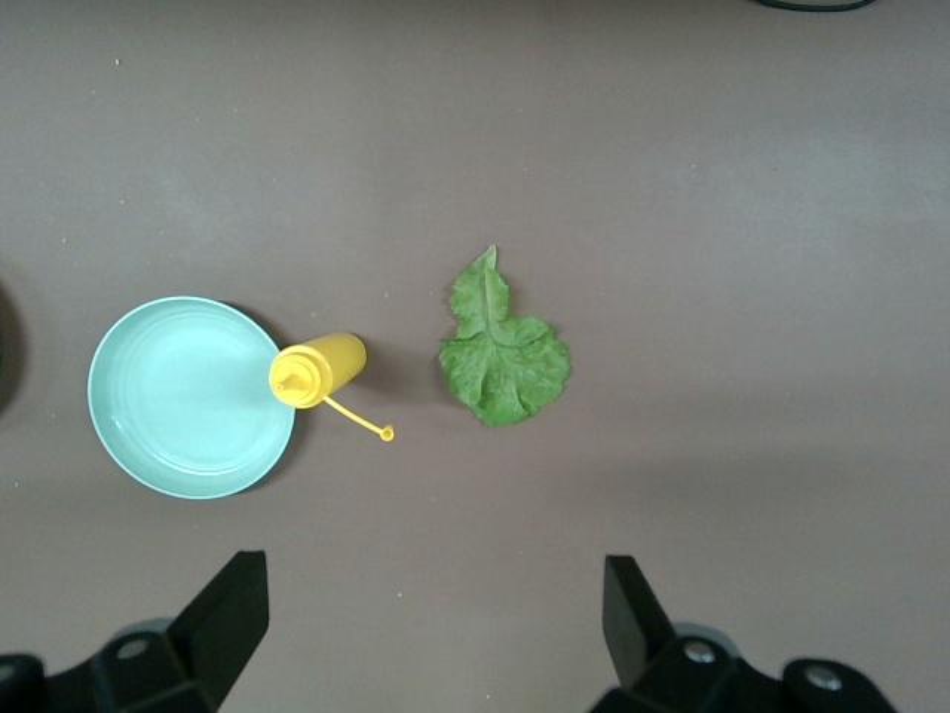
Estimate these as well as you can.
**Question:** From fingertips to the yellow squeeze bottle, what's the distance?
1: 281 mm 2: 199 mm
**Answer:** 1

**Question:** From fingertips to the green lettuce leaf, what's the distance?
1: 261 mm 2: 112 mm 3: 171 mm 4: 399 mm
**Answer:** 4

